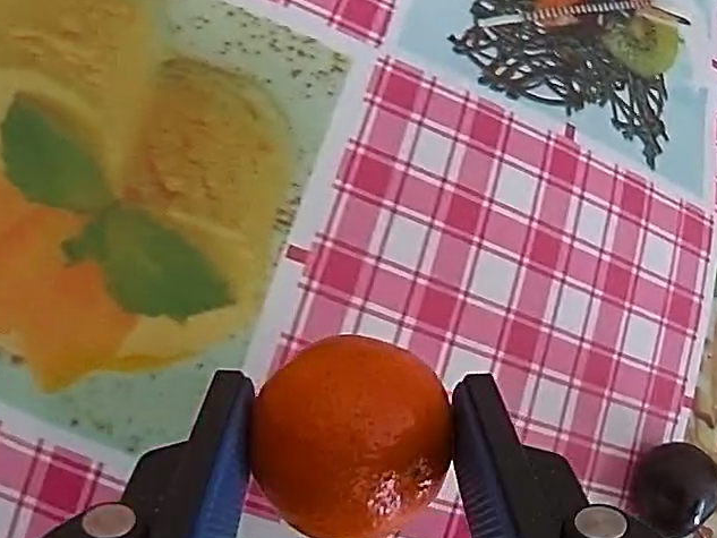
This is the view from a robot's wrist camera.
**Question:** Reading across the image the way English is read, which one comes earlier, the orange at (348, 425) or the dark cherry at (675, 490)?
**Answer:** The orange

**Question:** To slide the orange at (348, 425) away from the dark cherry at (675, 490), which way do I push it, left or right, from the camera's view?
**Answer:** Left

